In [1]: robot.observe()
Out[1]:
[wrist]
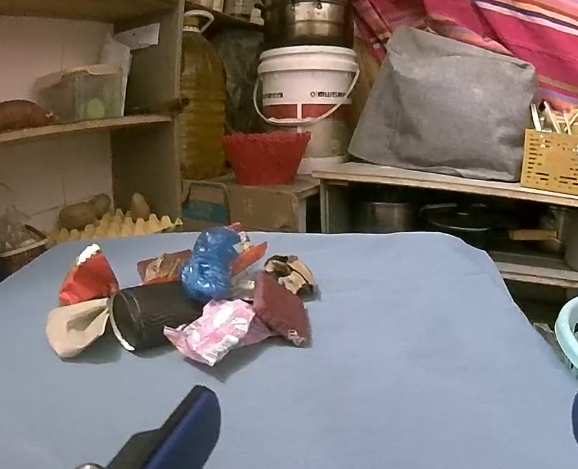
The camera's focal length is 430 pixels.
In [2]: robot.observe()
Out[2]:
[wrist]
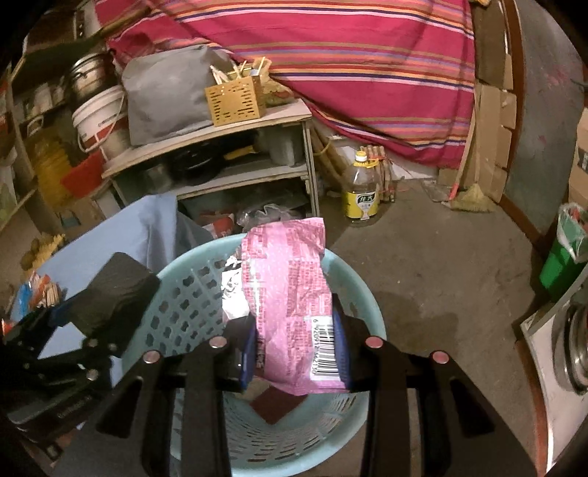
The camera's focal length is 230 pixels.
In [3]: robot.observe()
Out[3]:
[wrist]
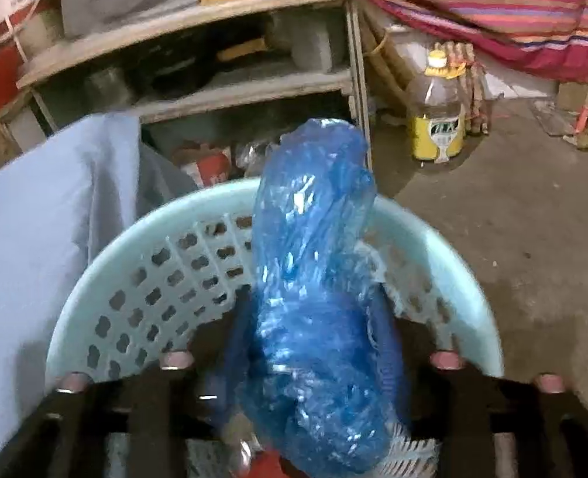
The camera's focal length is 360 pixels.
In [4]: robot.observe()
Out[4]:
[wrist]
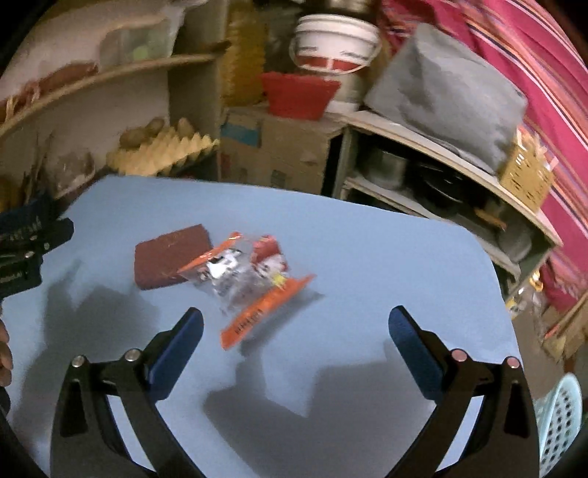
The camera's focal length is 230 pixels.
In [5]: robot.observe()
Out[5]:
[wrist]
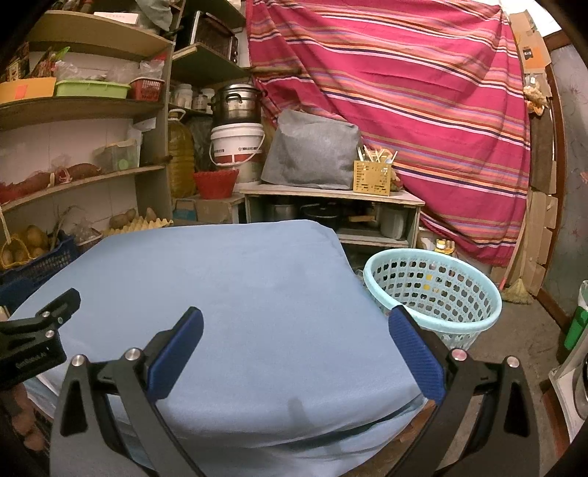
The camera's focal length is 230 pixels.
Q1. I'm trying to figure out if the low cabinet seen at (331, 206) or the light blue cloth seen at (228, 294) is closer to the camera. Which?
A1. light blue cloth

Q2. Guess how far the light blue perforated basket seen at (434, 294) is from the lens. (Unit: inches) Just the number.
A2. 16.4

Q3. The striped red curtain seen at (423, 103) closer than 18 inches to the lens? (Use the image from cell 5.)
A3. No

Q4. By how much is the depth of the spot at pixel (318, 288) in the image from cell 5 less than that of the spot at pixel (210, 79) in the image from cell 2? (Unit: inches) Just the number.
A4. 7.8

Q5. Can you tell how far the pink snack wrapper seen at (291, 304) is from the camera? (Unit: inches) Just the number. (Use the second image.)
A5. 3.8

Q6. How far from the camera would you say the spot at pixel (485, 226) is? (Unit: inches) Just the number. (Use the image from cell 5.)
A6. 40.7

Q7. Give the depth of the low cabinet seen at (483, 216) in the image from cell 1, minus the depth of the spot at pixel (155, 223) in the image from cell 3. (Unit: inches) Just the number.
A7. 28.6

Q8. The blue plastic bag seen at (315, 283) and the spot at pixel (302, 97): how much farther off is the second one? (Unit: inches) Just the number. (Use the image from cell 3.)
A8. 32.8

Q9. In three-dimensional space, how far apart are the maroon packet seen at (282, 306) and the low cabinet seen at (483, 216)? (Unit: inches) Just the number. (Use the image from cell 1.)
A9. 29.8

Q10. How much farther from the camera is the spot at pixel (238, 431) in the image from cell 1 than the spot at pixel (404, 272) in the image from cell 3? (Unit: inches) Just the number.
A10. 1.7

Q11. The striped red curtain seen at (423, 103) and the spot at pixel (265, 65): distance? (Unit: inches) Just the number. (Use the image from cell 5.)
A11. 38.3

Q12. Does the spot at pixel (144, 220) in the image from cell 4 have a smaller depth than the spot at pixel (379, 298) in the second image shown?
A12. Yes

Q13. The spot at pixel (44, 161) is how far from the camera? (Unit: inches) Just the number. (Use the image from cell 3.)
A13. 15.4

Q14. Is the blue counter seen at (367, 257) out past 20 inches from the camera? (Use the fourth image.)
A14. No

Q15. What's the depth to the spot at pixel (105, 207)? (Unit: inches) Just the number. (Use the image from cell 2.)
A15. 23.5

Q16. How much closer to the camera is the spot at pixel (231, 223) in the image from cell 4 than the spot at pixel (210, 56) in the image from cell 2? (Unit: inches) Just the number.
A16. 9.5

